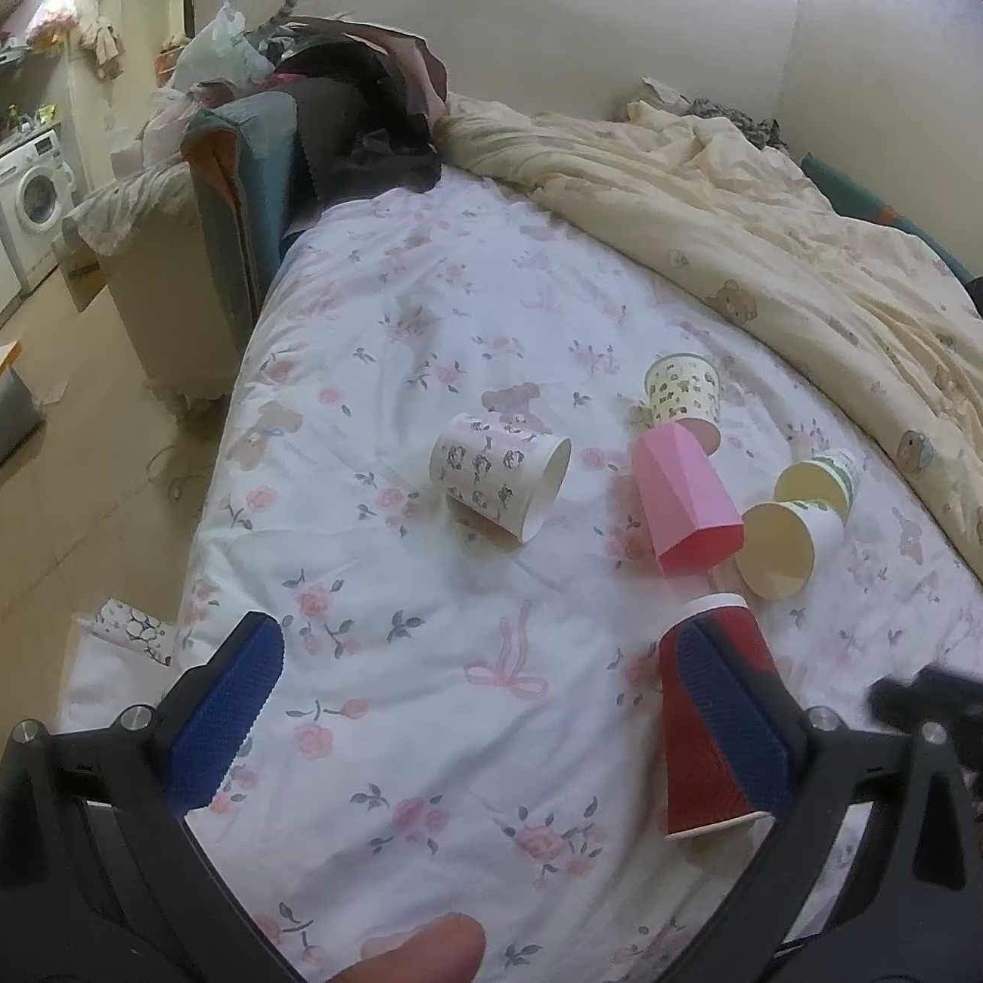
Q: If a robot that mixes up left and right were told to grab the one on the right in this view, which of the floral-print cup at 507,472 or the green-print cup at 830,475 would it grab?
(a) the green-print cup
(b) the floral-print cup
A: (b)
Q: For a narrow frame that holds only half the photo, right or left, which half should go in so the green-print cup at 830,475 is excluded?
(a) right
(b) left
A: (b)
